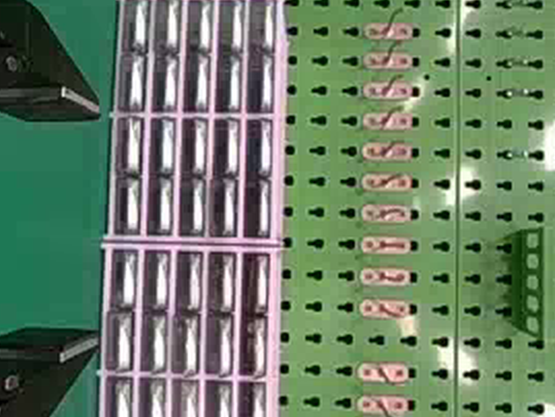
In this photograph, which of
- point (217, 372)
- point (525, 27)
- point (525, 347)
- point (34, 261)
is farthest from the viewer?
point (525, 27)

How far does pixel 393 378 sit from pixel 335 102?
0.450 metres

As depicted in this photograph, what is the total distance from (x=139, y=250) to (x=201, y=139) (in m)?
0.163

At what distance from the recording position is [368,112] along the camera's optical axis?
723 mm

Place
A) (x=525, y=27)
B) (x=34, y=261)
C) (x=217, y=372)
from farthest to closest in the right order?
1. (x=525, y=27)
2. (x=217, y=372)
3. (x=34, y=261)

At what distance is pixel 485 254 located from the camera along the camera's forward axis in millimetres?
690

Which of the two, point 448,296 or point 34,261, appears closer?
point 34,261

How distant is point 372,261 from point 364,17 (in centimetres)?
39.9

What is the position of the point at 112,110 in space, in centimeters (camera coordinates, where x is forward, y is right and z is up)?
(59.6, -21.6, 12.9)

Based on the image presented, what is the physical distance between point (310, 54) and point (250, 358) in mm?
485

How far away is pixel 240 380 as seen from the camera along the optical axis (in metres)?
0.546

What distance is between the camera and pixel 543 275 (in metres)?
0.610

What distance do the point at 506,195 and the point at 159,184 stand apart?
528mm

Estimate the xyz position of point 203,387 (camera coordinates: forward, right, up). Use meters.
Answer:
(0.547, -0.092, -0.222)

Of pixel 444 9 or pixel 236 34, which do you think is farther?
pixel 444 9

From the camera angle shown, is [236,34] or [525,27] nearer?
[236,34]

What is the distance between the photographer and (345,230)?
2.326ft

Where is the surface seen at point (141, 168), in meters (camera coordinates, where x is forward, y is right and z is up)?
(0.583, -0.175, 0.052)

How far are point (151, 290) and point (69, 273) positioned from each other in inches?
4.20

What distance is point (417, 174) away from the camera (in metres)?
0.709

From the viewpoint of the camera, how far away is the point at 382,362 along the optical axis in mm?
686

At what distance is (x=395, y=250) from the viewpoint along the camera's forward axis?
0.700m

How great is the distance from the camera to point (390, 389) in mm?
681
